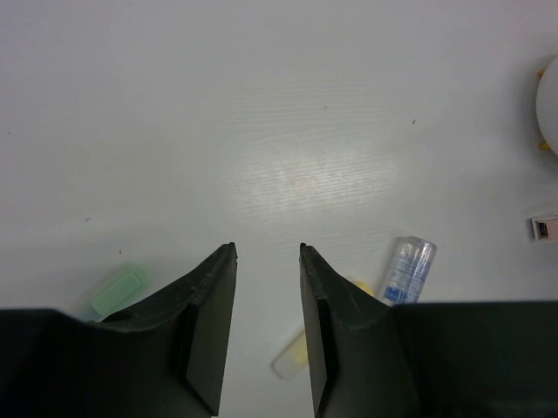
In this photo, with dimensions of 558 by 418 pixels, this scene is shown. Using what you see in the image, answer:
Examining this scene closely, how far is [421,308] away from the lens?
34 millimetres

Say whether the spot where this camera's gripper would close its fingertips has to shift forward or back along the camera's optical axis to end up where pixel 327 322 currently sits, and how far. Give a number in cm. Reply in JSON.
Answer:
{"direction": "back", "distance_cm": 7.5}

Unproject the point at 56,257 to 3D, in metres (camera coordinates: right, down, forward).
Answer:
(-0.193, 0.041, 0.289)

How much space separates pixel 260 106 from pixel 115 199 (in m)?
0.158

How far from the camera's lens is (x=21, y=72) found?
288 millimetres

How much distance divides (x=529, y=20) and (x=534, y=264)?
0.289 m

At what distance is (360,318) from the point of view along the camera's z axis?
0.071 m

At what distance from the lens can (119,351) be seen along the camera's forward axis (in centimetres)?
4.7

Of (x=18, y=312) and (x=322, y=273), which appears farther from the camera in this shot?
(x=322, y=273)

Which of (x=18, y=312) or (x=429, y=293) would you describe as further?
(x=429, y=293)

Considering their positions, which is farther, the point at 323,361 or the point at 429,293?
the point at 429,293

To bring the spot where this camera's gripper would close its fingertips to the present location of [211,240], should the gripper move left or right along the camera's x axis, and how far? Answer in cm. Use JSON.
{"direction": "left", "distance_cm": 5.9}

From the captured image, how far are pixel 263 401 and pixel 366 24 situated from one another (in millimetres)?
394

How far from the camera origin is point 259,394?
0.321 metres

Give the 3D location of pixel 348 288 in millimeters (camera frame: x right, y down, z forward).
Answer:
(18, 22, 94)

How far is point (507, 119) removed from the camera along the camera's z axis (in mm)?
391

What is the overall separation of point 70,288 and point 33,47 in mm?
210

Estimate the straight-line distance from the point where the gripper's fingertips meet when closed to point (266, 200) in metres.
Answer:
0.182

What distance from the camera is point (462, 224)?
0.374 m

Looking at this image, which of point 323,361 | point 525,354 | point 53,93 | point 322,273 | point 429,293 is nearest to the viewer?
point 525,354

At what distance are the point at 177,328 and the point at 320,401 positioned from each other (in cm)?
4.4

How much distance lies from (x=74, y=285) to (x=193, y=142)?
0.530ft

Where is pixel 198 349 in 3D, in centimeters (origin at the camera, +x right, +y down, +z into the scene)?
(-2.1, 3.6, 8.7)

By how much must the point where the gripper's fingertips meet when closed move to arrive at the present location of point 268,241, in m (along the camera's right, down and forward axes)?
(-0.007, 0.012, 0.179)

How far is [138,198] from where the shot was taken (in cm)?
30.4

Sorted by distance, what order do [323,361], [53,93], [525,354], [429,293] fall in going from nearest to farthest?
[525,354] → [323,361] → [53,93] → [429,293]

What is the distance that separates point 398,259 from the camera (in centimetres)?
35.5
